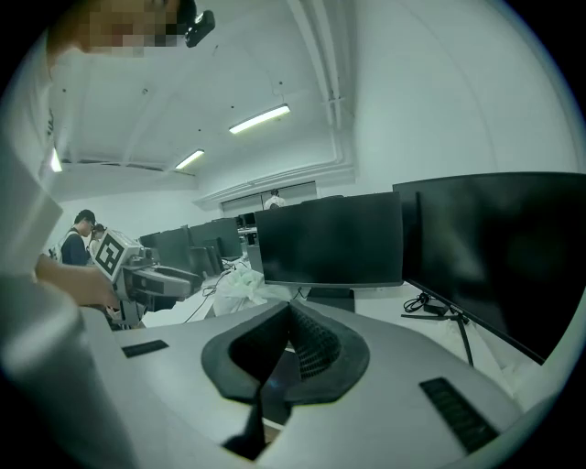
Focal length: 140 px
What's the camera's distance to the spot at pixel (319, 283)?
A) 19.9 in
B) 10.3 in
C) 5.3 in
A

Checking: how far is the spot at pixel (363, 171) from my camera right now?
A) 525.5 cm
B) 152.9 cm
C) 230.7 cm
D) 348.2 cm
C

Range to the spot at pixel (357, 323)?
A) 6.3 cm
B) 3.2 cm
A

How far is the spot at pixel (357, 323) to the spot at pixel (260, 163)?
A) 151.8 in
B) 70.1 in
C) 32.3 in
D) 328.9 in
A

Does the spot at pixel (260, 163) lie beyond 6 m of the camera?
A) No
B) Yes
A

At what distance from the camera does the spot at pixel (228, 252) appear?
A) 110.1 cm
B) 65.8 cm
A

